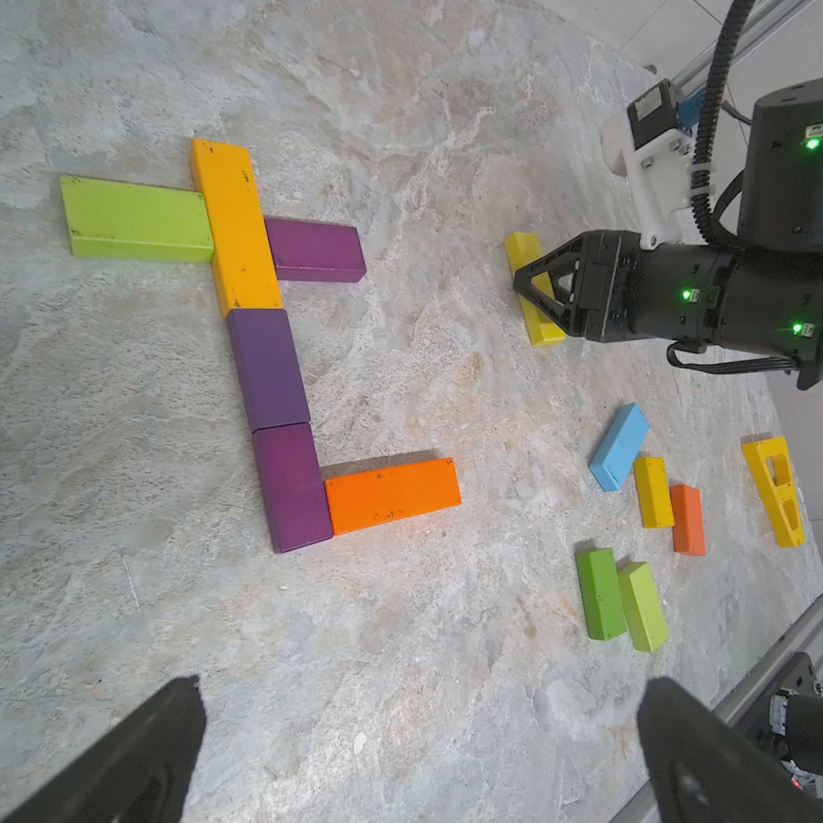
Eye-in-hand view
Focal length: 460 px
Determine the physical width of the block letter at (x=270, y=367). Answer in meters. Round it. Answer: 0.03 meters
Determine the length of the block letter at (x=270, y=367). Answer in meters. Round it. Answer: 0.06 meters
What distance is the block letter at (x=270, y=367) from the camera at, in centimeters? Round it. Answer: 24 centimeters
